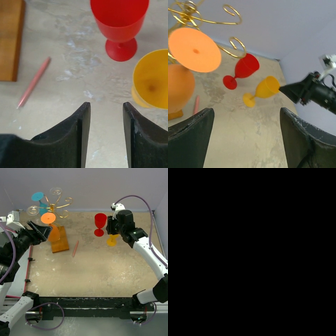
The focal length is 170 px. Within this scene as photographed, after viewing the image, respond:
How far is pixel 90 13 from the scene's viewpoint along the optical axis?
424 mm

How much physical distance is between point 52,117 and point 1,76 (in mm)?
157

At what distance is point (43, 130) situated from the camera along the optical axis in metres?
0.407

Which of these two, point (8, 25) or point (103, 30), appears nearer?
point (103, 30)

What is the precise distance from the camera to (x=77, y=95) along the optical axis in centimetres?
40.0

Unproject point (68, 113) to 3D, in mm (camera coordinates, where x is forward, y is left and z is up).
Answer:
(399, 35, -68)

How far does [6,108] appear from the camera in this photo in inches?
17.15

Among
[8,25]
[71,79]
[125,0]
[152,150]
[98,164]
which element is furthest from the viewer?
[8,25]

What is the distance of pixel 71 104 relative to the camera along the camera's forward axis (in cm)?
40.0

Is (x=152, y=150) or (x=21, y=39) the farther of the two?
(x=21, y=39)

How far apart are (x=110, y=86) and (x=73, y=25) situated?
179 millimetres

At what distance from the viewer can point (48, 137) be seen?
76 mm

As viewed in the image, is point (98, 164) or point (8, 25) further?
point (8, 25)

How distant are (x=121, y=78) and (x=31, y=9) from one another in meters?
0.296

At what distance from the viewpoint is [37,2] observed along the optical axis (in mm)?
460

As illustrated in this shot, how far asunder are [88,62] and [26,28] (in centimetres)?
18.6

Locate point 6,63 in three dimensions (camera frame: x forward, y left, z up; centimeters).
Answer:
(42.9, 18.2, 4.7)

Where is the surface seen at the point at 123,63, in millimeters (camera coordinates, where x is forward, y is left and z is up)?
(386, -93, 49)

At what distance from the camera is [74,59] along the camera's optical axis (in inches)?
16.30

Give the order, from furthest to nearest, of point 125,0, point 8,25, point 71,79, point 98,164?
point 8,25 > point 71,79 > point 98,164 > point 125,0

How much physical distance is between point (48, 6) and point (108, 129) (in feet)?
1.117

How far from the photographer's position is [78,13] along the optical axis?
0.429 metres

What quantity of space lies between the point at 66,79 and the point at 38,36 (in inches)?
5.34
